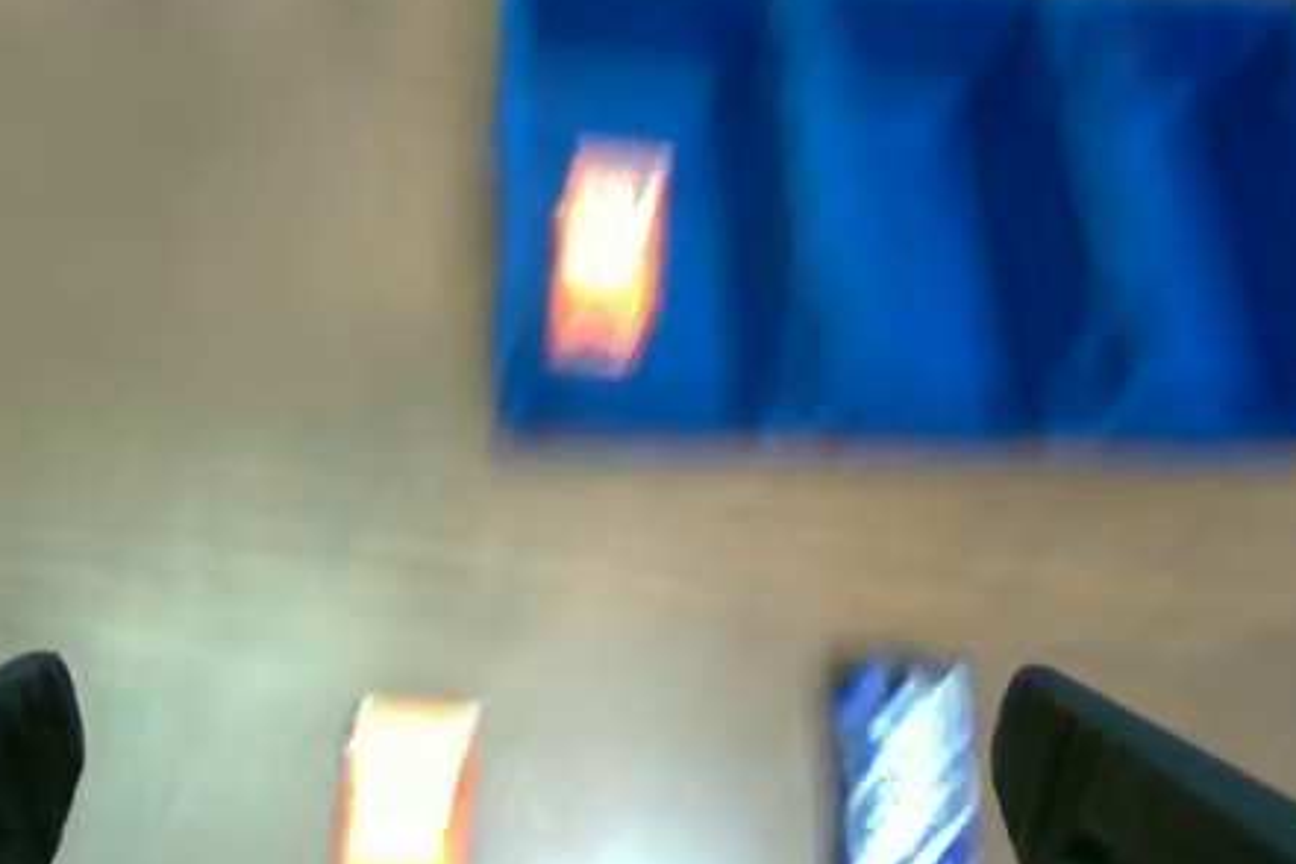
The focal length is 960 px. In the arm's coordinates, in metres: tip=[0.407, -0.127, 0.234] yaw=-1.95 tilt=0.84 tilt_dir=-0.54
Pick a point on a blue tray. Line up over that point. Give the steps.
Blue tray: pixel (1024, 233)
Spot straight below the gripper: (430, 725)
Gap right in the image ≈ 0.196 m
Gap up in the image ≈ 0.171 m
Image right, in the arm's axes = (cos(yaw), sin(yaw)) = (cos(-1.95), sin(-1.95)) = (-0.370, -0.929)
Image up, in the arm's axes = (-sin(yaw), cos(yaw)) = (0.929, -0.370)
Move = gap right * image right + gap up * image up = 0.196 * (-0.370, -0.929) + 0.171 * (0.929, -0.370) = (0.086, -0.245) m
New position = tip + move = (0.407, -0.127) + (0.086, -0.245) = (0.493, -0.372) m
Length of the move = sqrt(0.086^2 + (-0.245)^2) = 0.260 m
Lined up before moving (within 0.02 m)? 0.260 >= 0.02, so no
